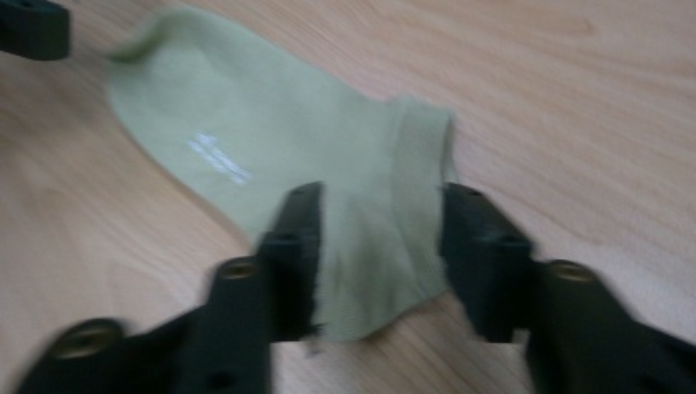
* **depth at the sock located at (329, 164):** 6 in
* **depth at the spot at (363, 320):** 5 in
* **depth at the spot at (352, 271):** 5 in
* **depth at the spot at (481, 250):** 3 in
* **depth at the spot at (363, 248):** 5 in
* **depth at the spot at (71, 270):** 6 in
